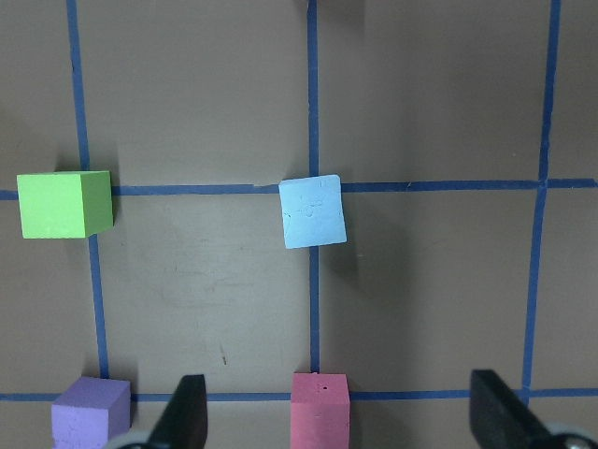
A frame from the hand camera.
The straight-line distance between the surface at (60, 197) and the surface at (424, 33) is thirty-eight centimetres.
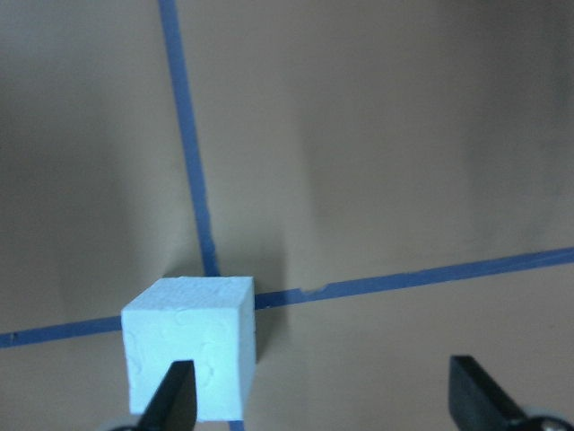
The straight-line distance between the surface at (238, 171) and the surface at (123, 142) is seven centimetres.
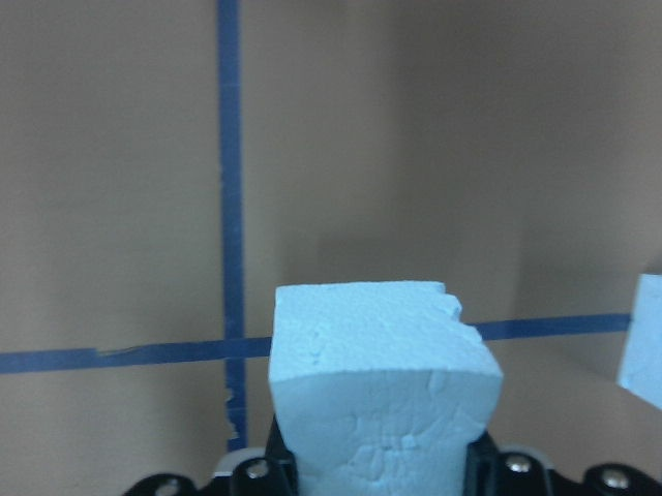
The straight-line distance between the surface at (274, 221) and the surface at (454, 326) is eleven centimetres.
